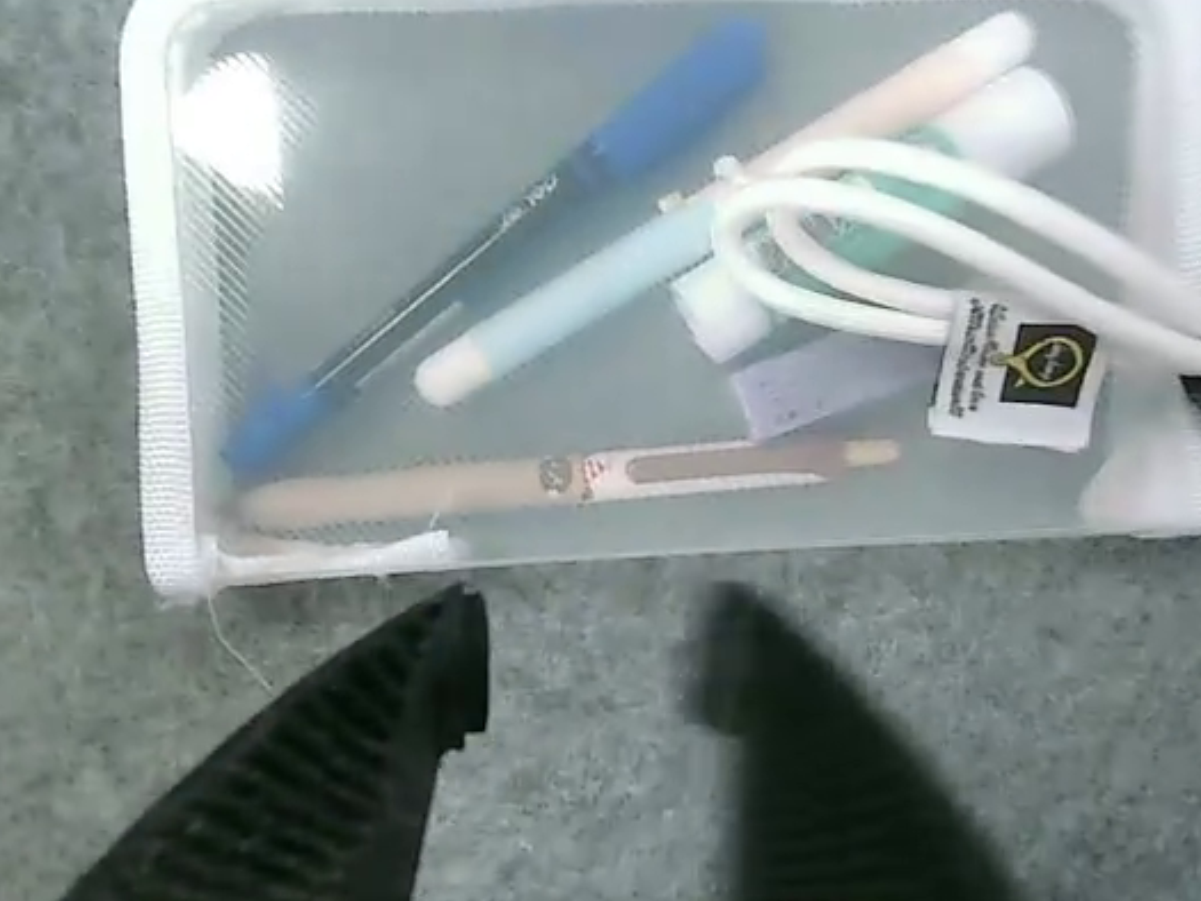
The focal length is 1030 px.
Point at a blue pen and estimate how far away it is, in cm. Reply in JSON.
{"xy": [719, 72], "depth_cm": 21.4}
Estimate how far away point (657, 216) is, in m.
0.219
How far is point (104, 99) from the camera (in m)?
0.214
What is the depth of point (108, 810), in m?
0.237
